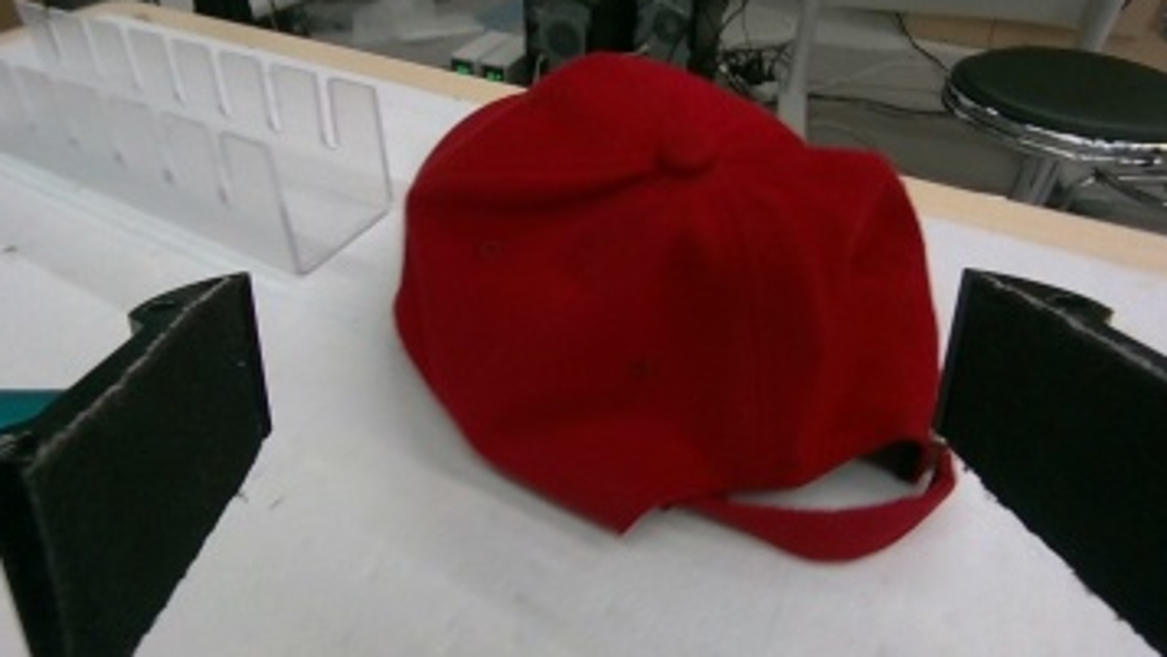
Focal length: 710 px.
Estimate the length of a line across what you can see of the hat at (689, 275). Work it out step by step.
Physical size ≈ 13.2 cm
Edge pixels: (655, 507), (717, 90)
Apparent size = √((717 - 655)² + (507 - 90)²) = 422 px
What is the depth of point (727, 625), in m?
0.193
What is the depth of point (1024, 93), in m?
0.961
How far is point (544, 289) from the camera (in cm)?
21.0
